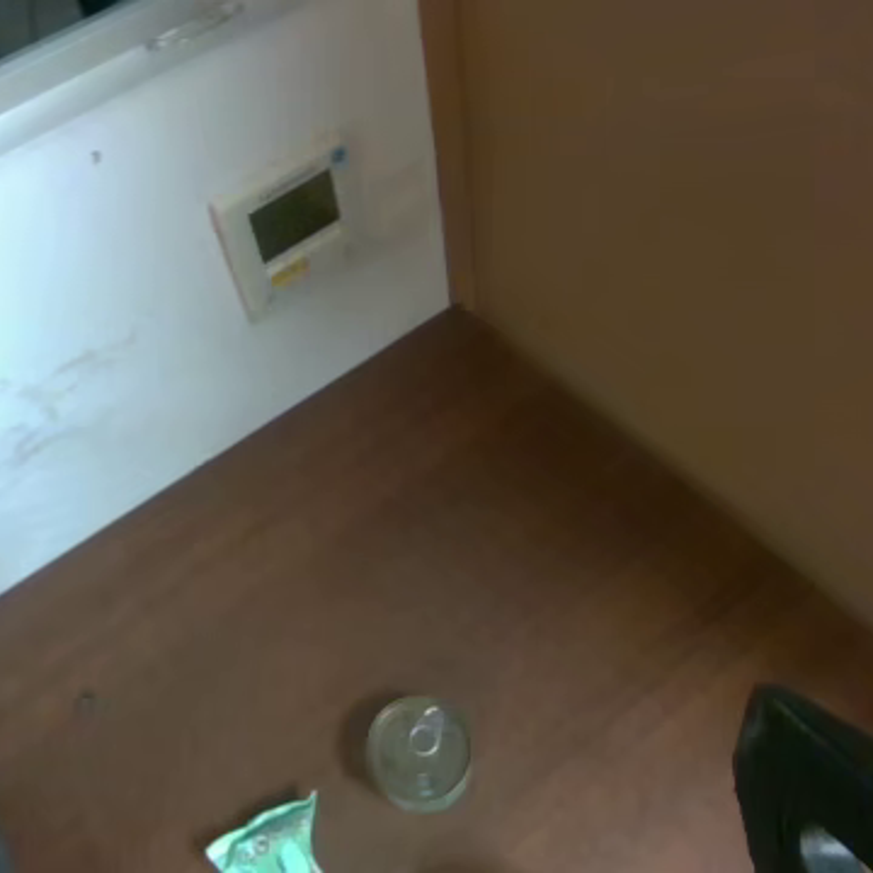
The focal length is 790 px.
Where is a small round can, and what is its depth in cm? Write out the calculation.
Position in the image: (415, 748)
Edge pixels: (418, 697), (418, 811)
Span in pixels = 811 − 697 = 114 px
Physical span ≈ 7.7 cm
Distance = focal length × physical span / span in pixels = 790 × 7.7 / 114 = 53.4 cm
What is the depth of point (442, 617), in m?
0.654
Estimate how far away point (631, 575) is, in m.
0.650
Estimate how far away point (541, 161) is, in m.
0.613
